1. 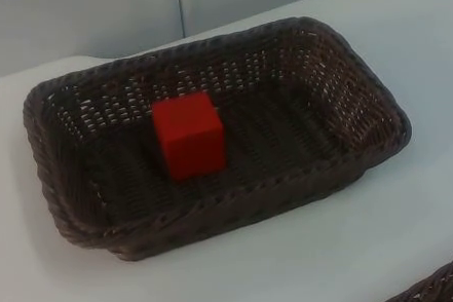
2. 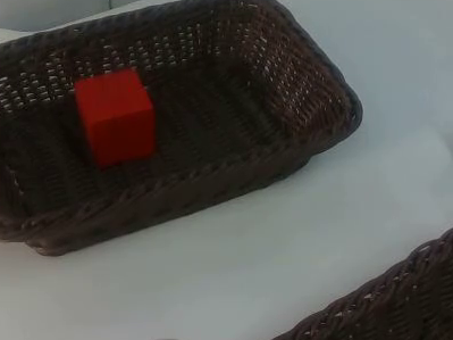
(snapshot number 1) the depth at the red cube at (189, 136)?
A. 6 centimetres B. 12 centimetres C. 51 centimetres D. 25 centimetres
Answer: C. 51 centimetres
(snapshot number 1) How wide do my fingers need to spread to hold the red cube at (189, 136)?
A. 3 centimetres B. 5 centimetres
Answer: B. 5 centimetres
